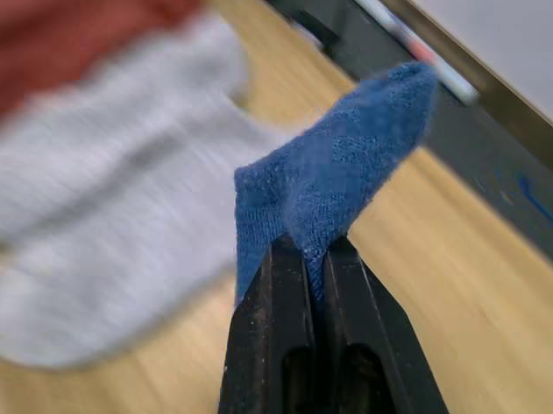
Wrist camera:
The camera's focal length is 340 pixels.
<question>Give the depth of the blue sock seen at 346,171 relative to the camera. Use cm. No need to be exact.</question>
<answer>8</answer>
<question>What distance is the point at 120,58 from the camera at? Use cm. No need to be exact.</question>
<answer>25</answer>
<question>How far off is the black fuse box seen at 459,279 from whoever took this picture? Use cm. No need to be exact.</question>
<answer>no black fuse box in this image</answer>
